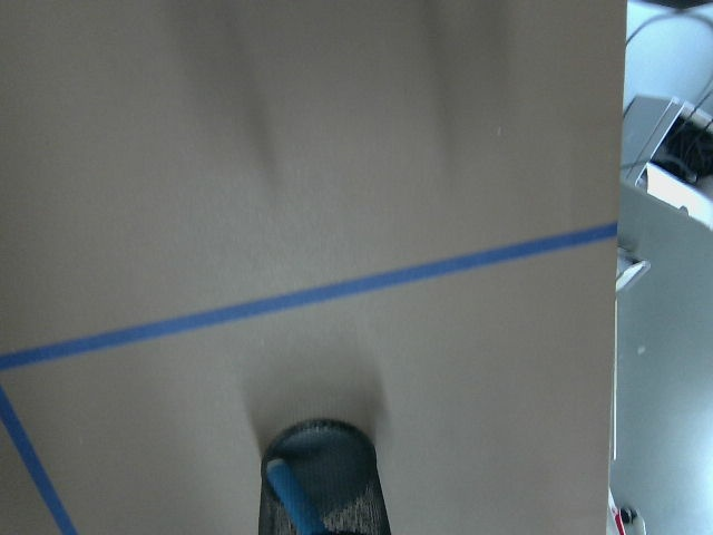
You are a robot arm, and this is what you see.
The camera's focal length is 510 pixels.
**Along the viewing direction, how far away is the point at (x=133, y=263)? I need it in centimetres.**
~30.0 centimetres.

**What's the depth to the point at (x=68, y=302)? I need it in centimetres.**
~30.3 centimetres.

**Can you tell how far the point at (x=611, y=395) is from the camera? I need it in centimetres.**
~37.7 centimetres.

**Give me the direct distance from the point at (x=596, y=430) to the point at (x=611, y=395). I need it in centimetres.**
~3.2 centimetres.

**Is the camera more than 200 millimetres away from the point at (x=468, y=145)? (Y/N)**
Y.

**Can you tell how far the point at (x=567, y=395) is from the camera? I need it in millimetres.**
~372 millimetres.

